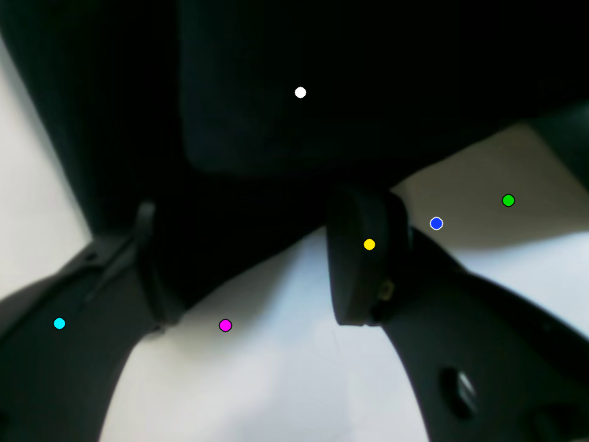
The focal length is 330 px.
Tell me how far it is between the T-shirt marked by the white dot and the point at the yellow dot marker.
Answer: approximately 7.0 centimeters
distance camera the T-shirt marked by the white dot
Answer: approximately 12.2 centimeters
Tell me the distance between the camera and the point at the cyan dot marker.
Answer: approximately 5.9 centimeters
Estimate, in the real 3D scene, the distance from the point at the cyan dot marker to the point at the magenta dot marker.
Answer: approximately 6.0 centimeters
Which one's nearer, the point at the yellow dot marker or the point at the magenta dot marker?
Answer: the point at the yellow dot marker
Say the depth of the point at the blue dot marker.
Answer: approximately 12.8 centimeters
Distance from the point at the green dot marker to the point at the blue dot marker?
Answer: approximately 3.0 centimeters
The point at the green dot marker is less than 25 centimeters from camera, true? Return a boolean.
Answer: true
